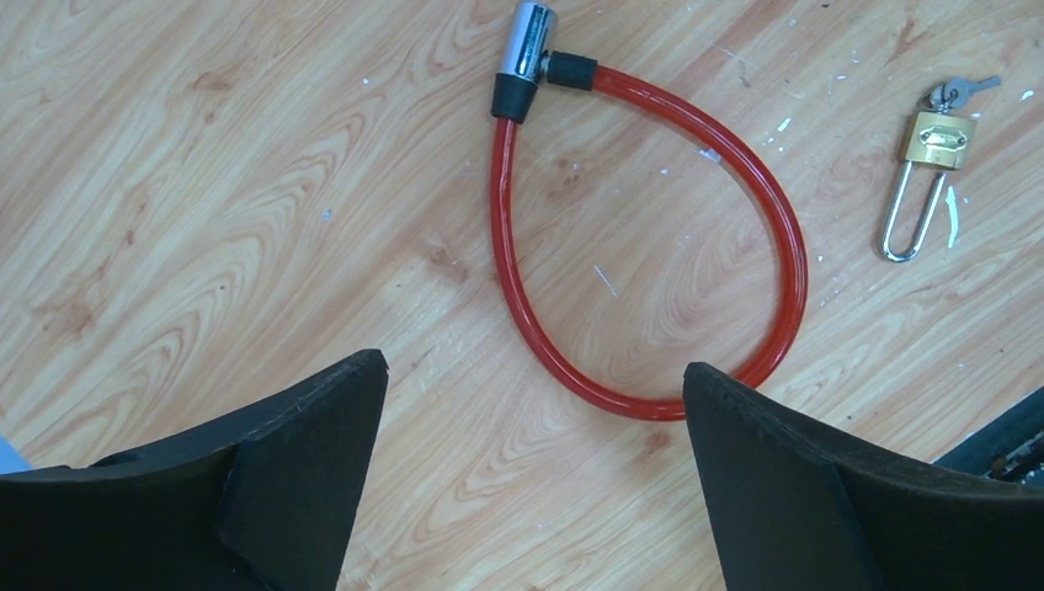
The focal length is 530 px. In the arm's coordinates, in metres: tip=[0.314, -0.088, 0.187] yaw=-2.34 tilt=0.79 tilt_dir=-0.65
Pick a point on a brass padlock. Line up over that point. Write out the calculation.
Brass padlock: pixel (941, 132)
Where the gripper would land: (565, 305)
Error right in the image ≈ 0.198 m
Error up in the image ≈ 0.101 m
Image right, in the arm's axes = (cos(yaw), sin(yaw)) = (cos(-2.34), sin(-2.34)) = (-0.696, -0.718)
Image up, in the arm's axes = (-sin(yaw), cos(yaw)) = (0.718, -0.696)
Move = error right * image right + error up * image up = 0.198 * (-0.696, -0.718) + 0.101 * (0.718, -0.696) = (-0.065, -0.212) m
Goal = tip + move = (0.314, -0.088) + (-0.065, -0.212) = (0.249, -0.300) m
Length of the move = sqrt((-0.065)^2 + (-0.212)^2) = 0.222 m
Lined up already (within 0.02 m)? 0.222 >= 0.02, so no
